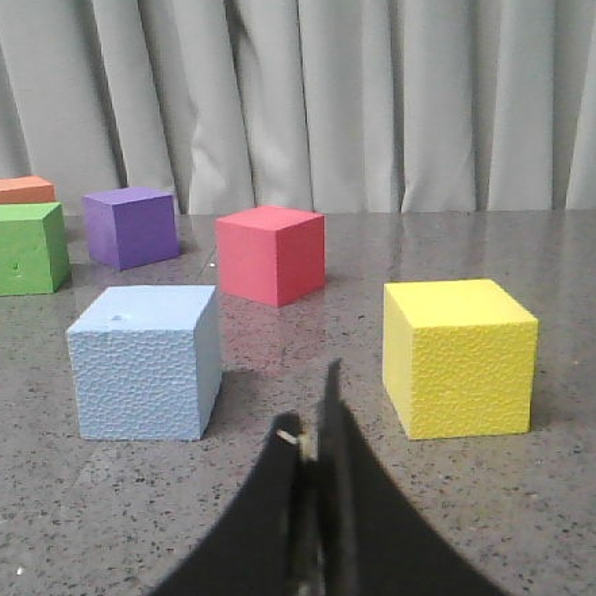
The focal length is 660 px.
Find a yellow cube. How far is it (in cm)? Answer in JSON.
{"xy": [458, 345], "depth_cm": 30.7}
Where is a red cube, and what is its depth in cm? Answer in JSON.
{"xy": [269, 246], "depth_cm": 48.1}
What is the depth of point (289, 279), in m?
0.50
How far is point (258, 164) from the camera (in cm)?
77.7
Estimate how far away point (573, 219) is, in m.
0.72
